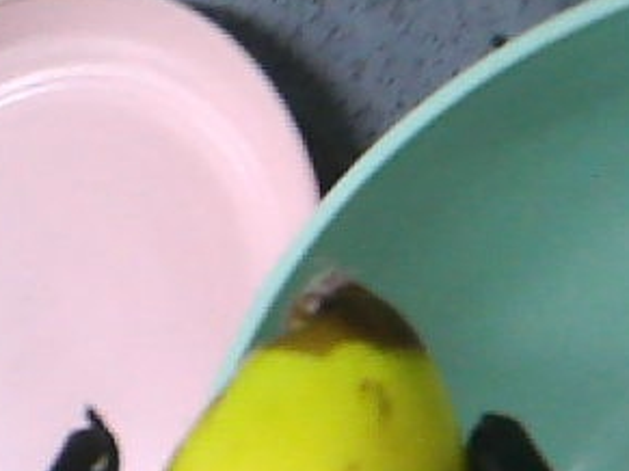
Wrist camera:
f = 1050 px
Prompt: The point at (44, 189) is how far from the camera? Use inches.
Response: The z-distance from the camera to the point at (44, 189) is 12.4 inches.

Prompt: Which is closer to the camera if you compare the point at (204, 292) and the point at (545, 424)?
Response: For the point at (204, 292) versus the point at (545, 424), closer to the camera is the point at (545, 424).

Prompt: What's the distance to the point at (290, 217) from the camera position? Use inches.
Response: The camera's distance to the point at (290, 217) comes out to 10.2 inches.

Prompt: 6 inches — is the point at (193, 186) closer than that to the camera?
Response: no

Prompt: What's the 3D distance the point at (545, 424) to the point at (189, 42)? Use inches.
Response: Taking depth into account, the point at (545, 424) and the point at (189, 42) are 5.5 inches apart.

